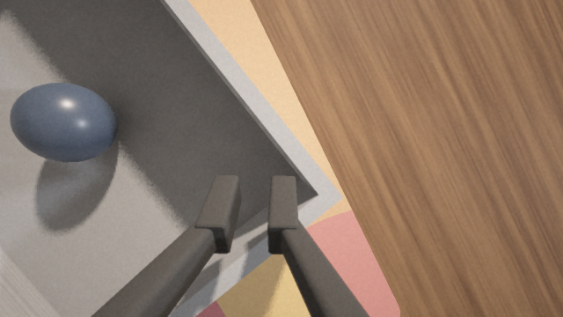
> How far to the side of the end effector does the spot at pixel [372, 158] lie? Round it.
It's 7 centimeters right.
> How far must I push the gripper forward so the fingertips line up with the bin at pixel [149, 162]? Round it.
6 centimeters along the approach axis.
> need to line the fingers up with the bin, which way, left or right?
I'm going with left.
